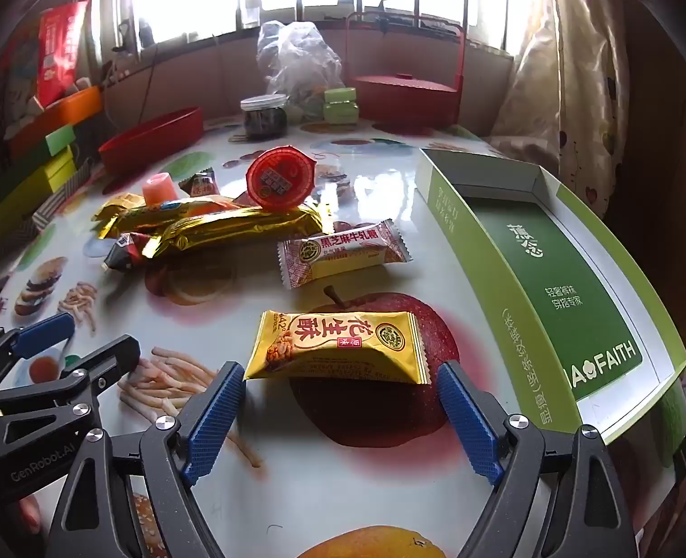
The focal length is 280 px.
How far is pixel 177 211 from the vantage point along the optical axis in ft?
0.59

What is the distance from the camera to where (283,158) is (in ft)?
0.56

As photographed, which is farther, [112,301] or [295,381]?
[112,301]

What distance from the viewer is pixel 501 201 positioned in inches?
8.98

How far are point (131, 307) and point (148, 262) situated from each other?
4.3 cm

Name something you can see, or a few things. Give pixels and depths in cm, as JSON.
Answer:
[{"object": "pink-and-white nougat", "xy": [343, 253], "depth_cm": 15.1}, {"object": "red-lidded jelly cup", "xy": [280, 178], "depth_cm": 17.1}, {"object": "red basket", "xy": [403, 93], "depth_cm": 38.0}, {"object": "yellow peanut bar", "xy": [338, 348], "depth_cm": 10.6}, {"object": "green box", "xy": [561, 299], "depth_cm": 14.5}]

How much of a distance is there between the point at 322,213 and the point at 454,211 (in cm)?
8.9

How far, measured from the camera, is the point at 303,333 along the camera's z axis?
111 millimetres

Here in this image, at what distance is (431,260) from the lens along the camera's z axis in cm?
17.2

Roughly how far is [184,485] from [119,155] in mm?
482

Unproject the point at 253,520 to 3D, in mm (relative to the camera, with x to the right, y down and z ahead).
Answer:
(-34, 93, 72)

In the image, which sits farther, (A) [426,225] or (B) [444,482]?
(A) [426,225]

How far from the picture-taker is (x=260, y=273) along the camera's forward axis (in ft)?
0.54

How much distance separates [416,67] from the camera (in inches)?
20.29

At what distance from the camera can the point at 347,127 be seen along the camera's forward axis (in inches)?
15.26

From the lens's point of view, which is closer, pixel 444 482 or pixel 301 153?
pixel 444 482

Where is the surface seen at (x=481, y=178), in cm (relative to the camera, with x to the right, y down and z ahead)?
(13.6, -10.0, 23.8)

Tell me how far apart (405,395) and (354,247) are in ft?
0.27
